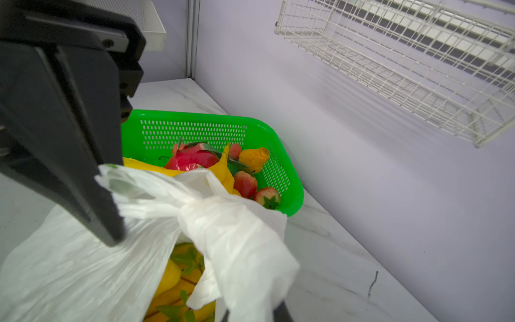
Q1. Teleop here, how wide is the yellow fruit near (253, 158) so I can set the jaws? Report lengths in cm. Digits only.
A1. 5.6

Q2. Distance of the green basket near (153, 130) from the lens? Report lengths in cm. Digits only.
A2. 40.2

